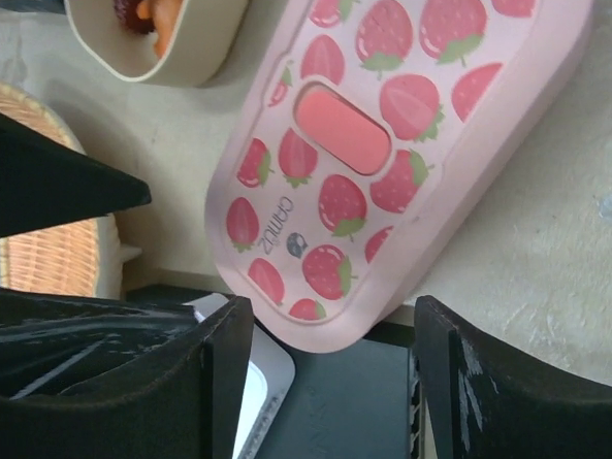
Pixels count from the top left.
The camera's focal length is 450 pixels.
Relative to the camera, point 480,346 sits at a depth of 9.4 cm.
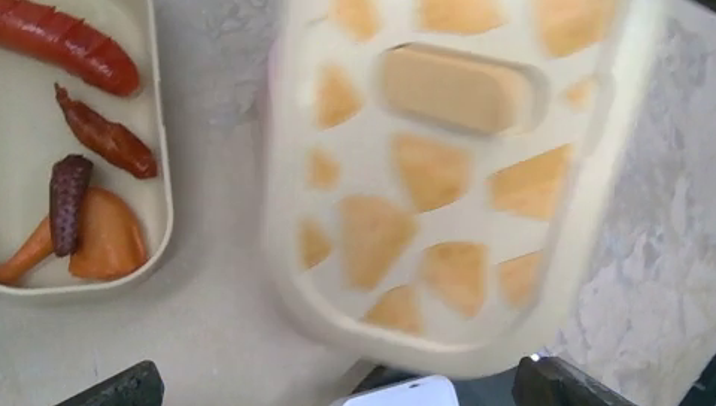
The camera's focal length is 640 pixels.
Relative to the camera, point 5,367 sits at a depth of 32.0 cm.
